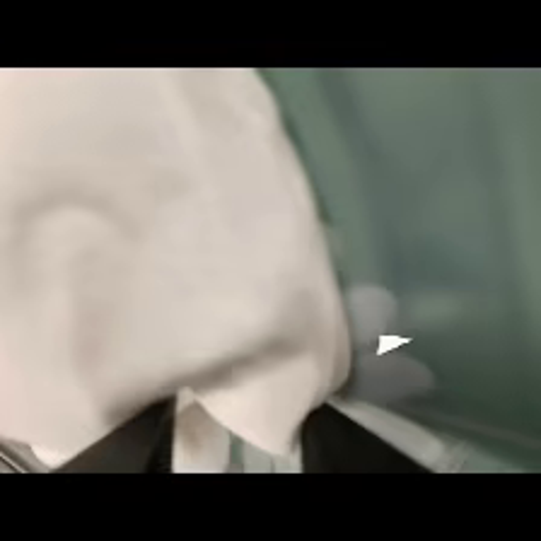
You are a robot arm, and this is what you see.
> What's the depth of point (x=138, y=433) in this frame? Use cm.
~15.4cm
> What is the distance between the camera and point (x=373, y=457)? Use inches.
~5.4in
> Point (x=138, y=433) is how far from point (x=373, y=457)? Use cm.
~6.3cm
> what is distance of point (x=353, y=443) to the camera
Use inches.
~5.8in
